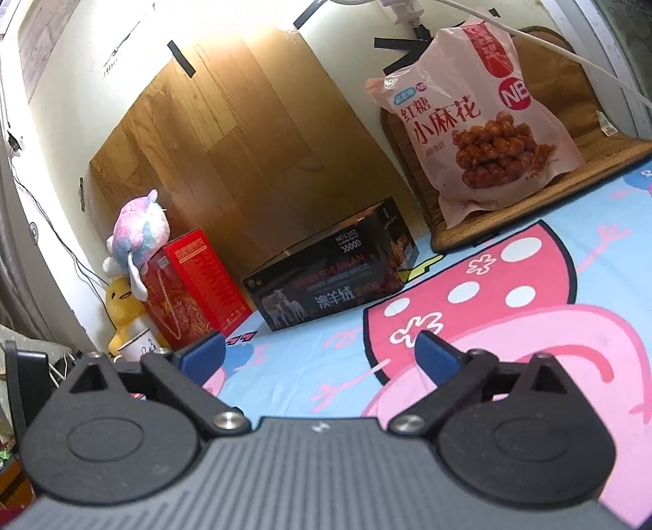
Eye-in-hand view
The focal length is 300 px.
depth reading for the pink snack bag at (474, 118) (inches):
11.8
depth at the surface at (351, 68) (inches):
16.0
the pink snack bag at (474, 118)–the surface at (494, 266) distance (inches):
7.6
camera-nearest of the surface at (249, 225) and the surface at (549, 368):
surface at (549, 368)
